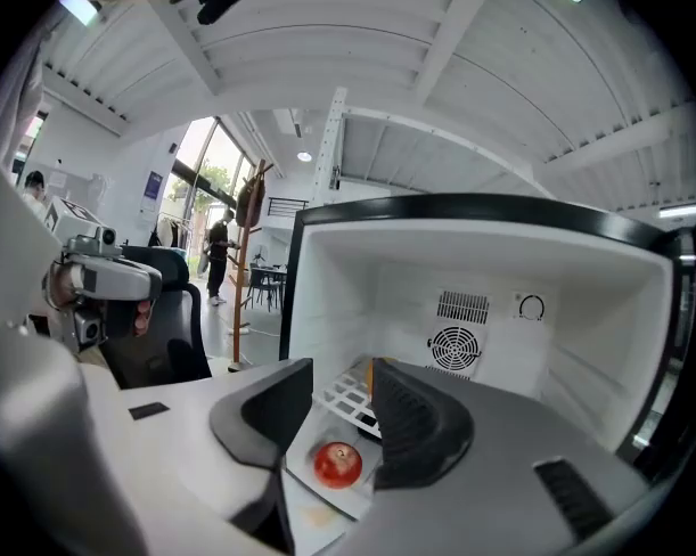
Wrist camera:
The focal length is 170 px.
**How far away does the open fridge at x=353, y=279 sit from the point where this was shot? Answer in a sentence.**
Its depth is about 0.29 meters.

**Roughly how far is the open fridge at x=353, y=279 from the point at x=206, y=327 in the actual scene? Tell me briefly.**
3.05 meters

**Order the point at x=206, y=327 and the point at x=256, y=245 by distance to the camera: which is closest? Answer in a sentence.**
The closer one is the point at x=206, y=327.

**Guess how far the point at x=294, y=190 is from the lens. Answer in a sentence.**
I'd estimate 5.88 meters.

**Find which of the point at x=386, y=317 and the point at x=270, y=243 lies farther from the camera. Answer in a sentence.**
The farther one is the point at x=270, y=243.

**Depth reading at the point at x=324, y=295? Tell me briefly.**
0.23 meters or so.

